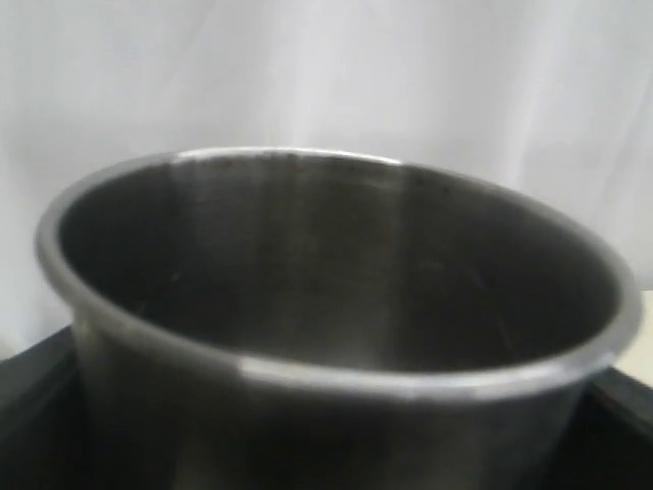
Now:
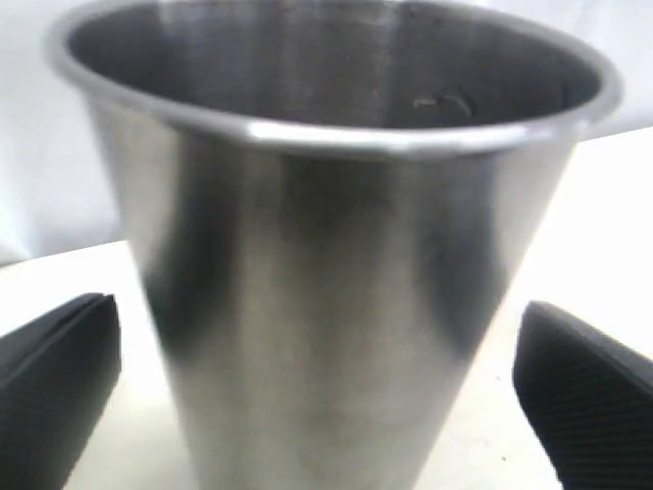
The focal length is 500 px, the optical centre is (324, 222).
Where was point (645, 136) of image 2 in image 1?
out of view
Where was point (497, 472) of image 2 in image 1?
out of view
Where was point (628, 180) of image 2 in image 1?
out of view
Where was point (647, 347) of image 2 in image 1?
out of view
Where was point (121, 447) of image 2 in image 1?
out of view
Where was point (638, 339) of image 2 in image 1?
out of view
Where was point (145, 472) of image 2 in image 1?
out of view
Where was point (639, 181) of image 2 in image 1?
out of view
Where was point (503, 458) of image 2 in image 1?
out of view
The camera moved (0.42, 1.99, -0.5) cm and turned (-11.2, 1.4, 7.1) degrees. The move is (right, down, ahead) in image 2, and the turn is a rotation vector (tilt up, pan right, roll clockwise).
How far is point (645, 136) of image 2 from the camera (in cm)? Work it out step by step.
Match in image 1: out of view, so can't triangulate
Depth ~ 45.0 cm
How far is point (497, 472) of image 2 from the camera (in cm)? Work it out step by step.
Match in image 1: out of view, so can't triangulate
Depth ~ 17.5 cm
